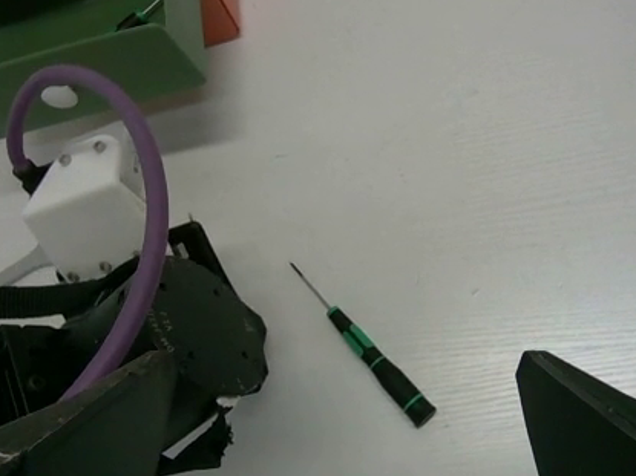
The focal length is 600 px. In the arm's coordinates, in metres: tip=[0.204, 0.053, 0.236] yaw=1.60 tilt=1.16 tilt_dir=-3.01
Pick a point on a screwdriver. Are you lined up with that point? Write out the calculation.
Screwdriver: pixel (402, 391)
Where the gripper would land if it went straight down: (443, 419)
Offset right in the image ≈ -0.023 m
Offset up in the image ≈ 0.018 m
Image right, in the arm's axes = (cos(yaw), sin(yaw)) = (cos(1.60), sin(1.60)) = (-0.029, 1.000)
Image up, in the arm's axes = (-sin(yaw), cos(yaw)) = (-1.000, -0.029)
Move = offset right × image right + offset up × image up = -0.023 × (-0.029, 1.000) + 0.018 × (-1.000, -0.029) = (-0.017, -0.024) m
Goal = tip + move = (0.204, 0.053) + (-0.017, -0.024) = (0.187, 0.029) m
Length of the move = √((-0.017)² + (-0.024)²) = 0.029 m
Lined up (within 0.02 m)? 0.029 ≥ 0.02, so no
